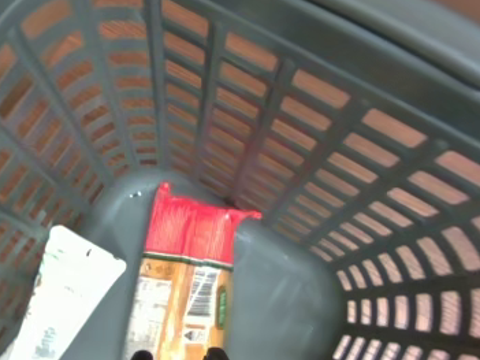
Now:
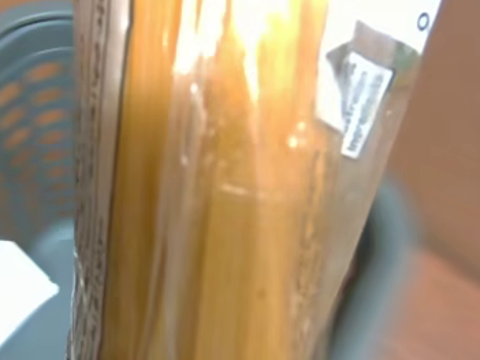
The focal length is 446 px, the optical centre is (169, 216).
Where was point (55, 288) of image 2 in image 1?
[123, 264]
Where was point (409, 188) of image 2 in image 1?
out of view
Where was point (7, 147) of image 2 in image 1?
[22, 136]
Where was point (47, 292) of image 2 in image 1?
[119, 273]
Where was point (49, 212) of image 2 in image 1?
[107, 177]
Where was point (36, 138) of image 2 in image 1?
[62, 108]
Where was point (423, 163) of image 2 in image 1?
out of view
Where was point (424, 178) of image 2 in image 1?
out of view
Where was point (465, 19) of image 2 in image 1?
out of view
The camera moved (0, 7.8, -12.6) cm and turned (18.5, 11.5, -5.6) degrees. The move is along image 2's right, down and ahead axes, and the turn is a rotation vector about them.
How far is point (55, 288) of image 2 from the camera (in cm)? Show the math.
Match in image 1: (123, 264)
Lens distortion: small
Without the rotation = (123, 264) rotated by (-18.5, -11.5, 5.6) degrees = (7, 416)
Disparity in y = 416 - 288 = 128 px
Pixels from centre = 416 - 216 = 200 px
Depth = (focal length * move down - pixels from centre * move ahead) / disparity = (446 * 7.8 - 200 * (-12.6)) / 128 = (3478.8 - (-2520)) / 128 = 5998.8 / 128 = 46.9 cm
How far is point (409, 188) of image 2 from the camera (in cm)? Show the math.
Match in image 1: out of view, so can't triangulate
Estimated depth ≈ 58.6 cm
